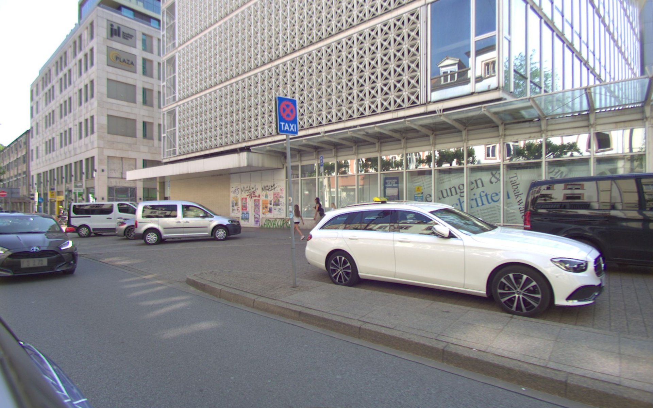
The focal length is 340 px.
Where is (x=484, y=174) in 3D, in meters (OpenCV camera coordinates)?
(6.48, -1.09, 13.46)

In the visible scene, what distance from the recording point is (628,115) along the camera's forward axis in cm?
1024

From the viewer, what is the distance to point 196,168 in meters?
21.6

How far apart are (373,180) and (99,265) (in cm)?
1223

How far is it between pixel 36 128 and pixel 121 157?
35.8m

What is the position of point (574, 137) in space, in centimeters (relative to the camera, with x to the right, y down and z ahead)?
(833, -209, 1116)

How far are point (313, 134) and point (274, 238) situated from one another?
579 centimetres

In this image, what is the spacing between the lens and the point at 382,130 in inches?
534

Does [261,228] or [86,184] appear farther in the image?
[86,184]

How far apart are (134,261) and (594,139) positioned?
47.9 feet

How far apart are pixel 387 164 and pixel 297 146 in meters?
4.62

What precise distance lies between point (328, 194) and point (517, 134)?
10993mm

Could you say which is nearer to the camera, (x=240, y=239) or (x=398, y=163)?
(x=240, y=239)

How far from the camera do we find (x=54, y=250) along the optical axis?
8163 millimetres

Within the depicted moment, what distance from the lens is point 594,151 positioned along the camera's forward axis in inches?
422

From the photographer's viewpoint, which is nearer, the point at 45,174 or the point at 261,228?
the point at 261,228

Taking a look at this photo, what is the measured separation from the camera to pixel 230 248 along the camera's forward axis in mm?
11971

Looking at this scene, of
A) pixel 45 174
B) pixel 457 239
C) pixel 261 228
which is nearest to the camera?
pixel 457 239

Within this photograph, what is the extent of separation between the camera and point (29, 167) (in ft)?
220

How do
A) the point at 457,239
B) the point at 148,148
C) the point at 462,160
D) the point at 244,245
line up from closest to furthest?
the point at 457,239 < the point at 244,245 < the point at 462,160 < the point at 148,148

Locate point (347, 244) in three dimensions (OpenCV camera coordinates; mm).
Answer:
(471, 733, 6114)

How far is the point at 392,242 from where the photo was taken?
5533mm

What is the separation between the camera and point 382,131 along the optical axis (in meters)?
15.7
